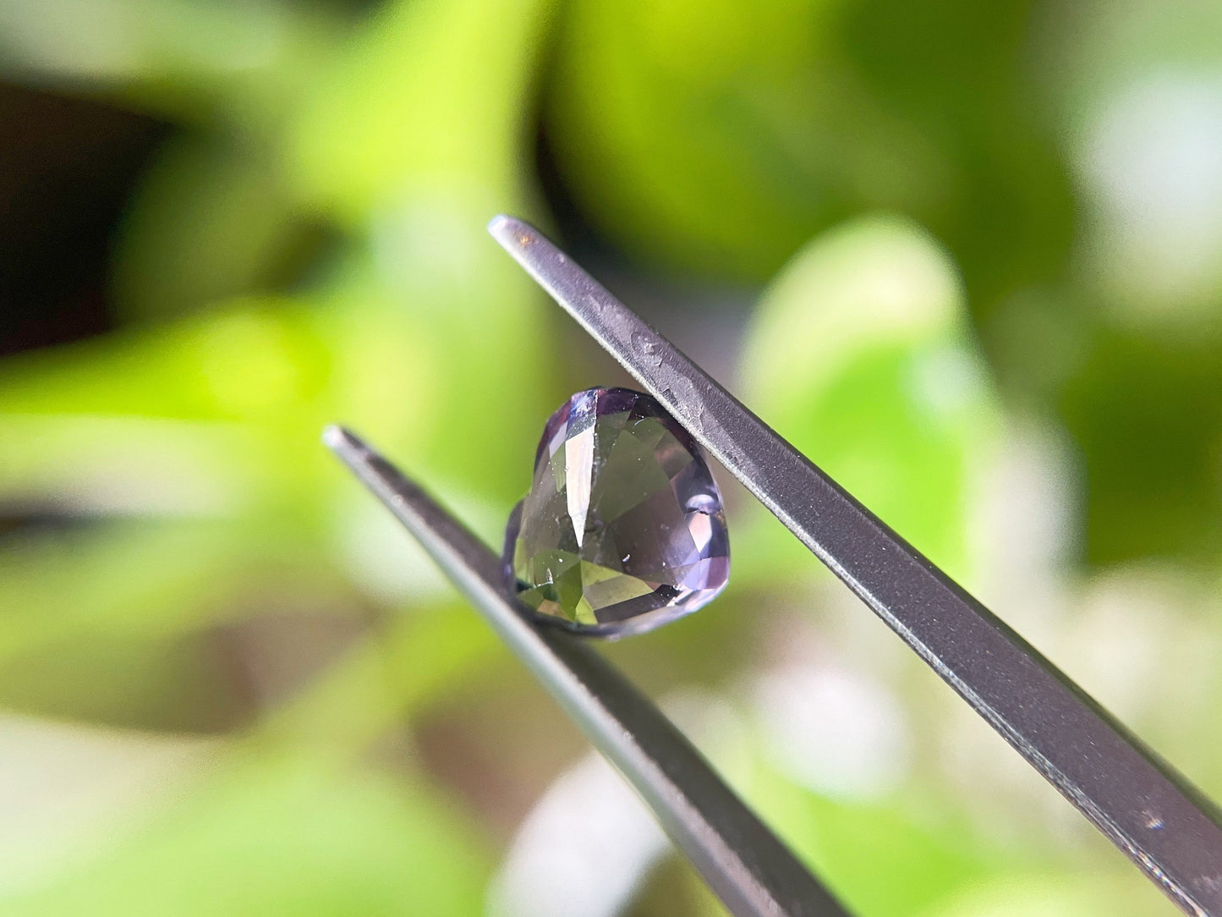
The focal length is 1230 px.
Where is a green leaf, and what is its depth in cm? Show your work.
Pixel: (876, 383)
Edges: (837, 228), (955, 573)
Apparent size = √((955 − 837)² + (573 − 228)²) = 365 px
Actual size ≈ 3.5 cm
Distance = focal length × actual size ÷ apparent size = 1230 × 3.5 ÷ 365 = 11.8 cm
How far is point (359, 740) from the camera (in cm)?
14.0
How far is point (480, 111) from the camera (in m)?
0.14
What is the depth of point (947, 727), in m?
0.13
